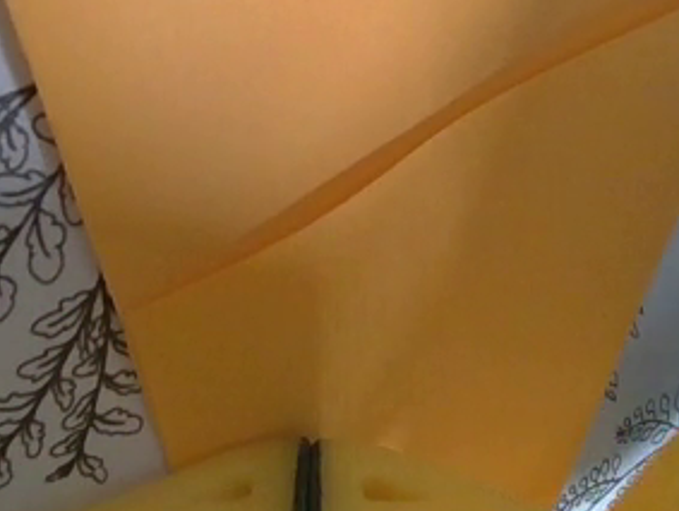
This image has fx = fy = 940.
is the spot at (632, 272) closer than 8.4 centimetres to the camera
no
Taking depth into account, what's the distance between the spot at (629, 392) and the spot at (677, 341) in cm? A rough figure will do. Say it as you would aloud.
one centimetre
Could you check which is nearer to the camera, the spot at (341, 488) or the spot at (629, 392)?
the spot at (341, 488)
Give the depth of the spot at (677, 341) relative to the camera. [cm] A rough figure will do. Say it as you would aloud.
fourteen centimetres
